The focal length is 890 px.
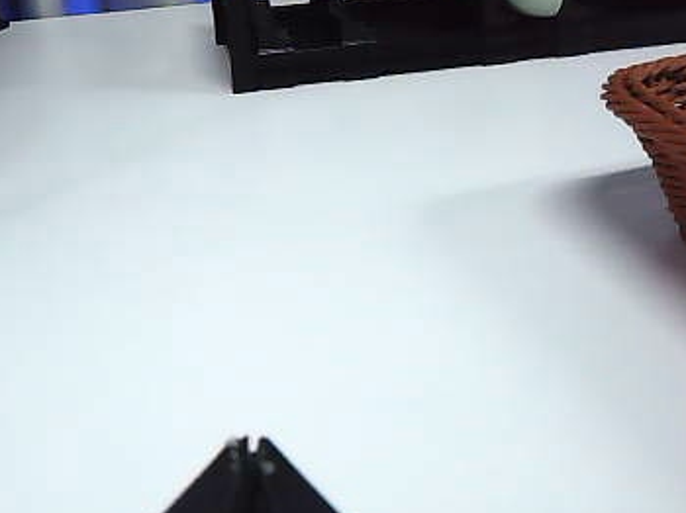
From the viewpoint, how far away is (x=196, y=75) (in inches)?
23.45

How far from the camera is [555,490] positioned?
0.273 meters

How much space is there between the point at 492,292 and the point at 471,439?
88mm

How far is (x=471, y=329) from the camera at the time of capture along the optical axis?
34.4 cm

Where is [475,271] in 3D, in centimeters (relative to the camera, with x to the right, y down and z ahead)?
(5.5, 0.6, 38.0)

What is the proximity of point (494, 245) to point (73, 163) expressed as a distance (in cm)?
23.1

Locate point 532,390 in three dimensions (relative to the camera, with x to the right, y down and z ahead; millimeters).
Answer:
(64, 46, 313)

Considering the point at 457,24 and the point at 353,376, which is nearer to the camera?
the point at 353,376

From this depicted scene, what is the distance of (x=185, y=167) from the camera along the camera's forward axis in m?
0.470

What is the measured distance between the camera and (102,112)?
1.768 ft

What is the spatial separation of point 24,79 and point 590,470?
46.8cm

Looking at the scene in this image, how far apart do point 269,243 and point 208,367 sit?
0.093 m

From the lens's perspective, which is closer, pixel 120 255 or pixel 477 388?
pixel 477 388

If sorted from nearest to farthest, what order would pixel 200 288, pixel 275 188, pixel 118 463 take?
pixel 118 463 → pixel 200 288 → pixel 275 188

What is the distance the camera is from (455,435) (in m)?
0.293

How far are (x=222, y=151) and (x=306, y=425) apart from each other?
0.230m

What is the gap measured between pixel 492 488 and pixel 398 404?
0.152 feet

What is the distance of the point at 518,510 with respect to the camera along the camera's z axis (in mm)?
267

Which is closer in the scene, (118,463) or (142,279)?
(118,463)

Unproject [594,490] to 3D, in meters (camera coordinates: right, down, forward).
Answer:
(0.075, 0.070, 0.274)

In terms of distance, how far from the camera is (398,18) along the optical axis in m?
0.618

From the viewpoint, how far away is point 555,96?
21.54 inches

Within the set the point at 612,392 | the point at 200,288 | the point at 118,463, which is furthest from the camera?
the point at 200,288
